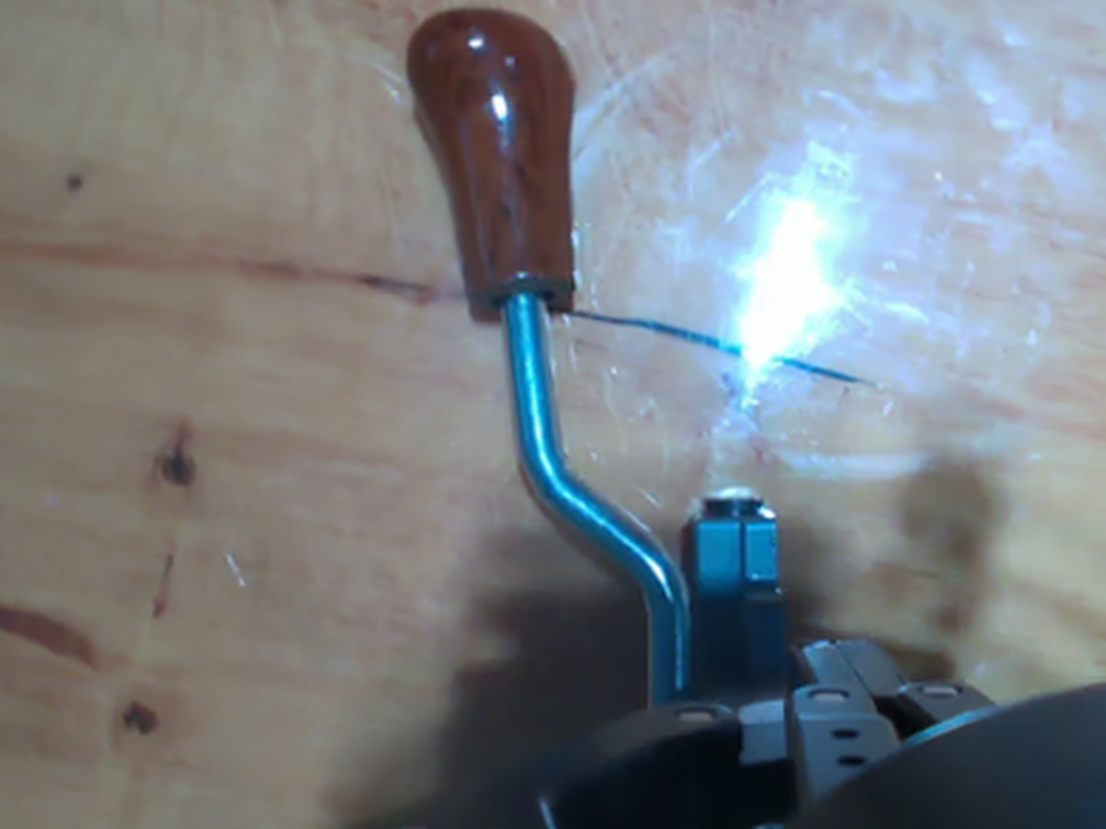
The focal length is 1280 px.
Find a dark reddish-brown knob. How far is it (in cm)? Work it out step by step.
Location: (485, 60)
Opposite edges: (490, 9), (490, 306)
Span in pixels = 306 - 9 = 297 px
Real span ≈ 7.5 cm
Depth = focal length · real span / span in pixels = 1280 · 7.5 / 297 = 32.3 cm
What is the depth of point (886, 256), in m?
0.361
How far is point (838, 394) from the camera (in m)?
0.361
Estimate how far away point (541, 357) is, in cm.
33.0
